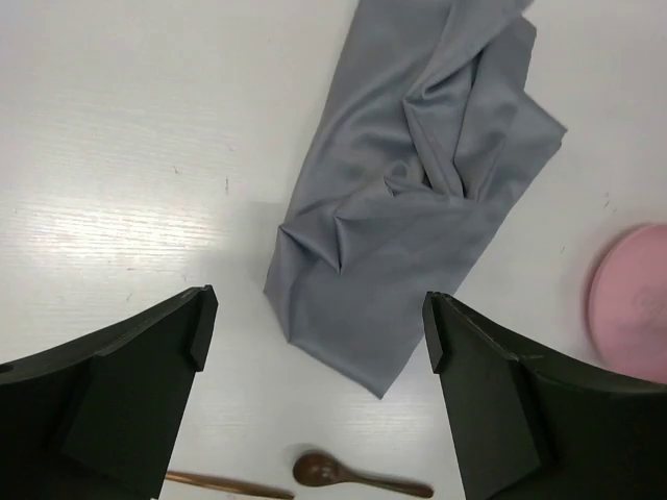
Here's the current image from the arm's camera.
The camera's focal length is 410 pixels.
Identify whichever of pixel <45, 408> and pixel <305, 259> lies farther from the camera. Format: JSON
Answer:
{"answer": "pixel <305, 259>"}
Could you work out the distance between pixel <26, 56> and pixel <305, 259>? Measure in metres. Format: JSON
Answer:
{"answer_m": 0.288}
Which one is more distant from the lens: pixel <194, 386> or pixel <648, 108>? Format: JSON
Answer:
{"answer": "pixel <648, 108>"}
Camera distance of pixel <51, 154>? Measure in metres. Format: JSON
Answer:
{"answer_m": 0.342}
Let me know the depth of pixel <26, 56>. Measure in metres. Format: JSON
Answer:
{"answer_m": 0.335}
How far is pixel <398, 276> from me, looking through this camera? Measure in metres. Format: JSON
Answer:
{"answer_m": 0.414}
